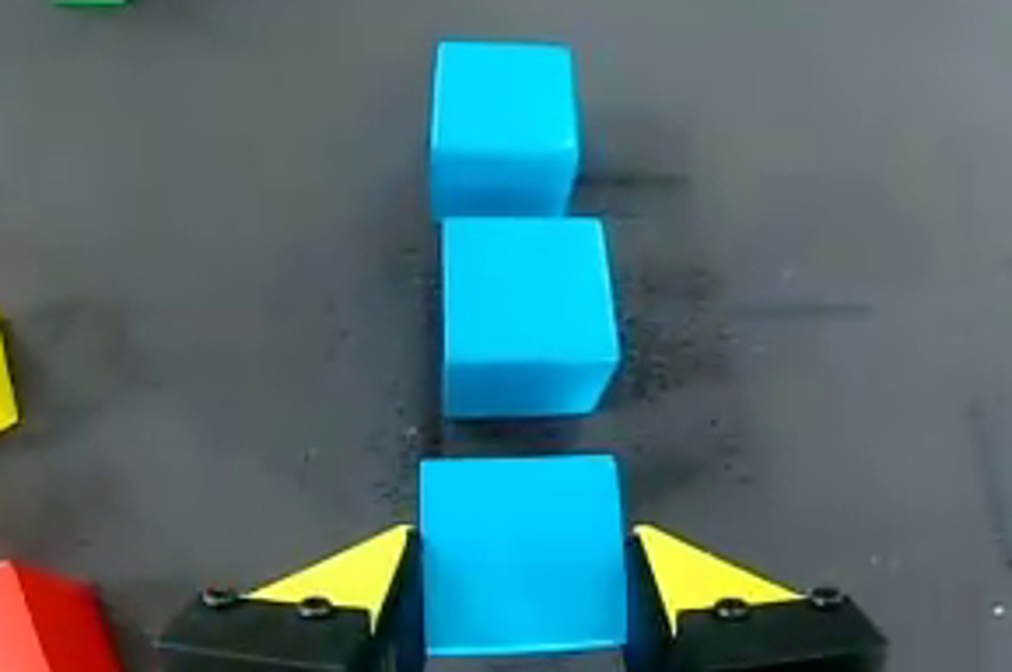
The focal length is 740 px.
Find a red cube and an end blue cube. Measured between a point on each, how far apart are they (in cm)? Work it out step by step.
Red cube: pixel (12, 645), depth ≈ 8.3 cm
End blue cube: pixel (502, 120), depth ≈ 14.6 cm
Offset in the image plane ≈ 11.7 cm
Depth offset = 14.6 - 8.3 = 6.3 cm
Straight-line distance = √(offset in the image plane² + depth offset²) = √(11.7² + 6.3²) = 13.3 cm
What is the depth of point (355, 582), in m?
0.09
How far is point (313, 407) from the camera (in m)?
0.14
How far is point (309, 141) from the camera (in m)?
0.17
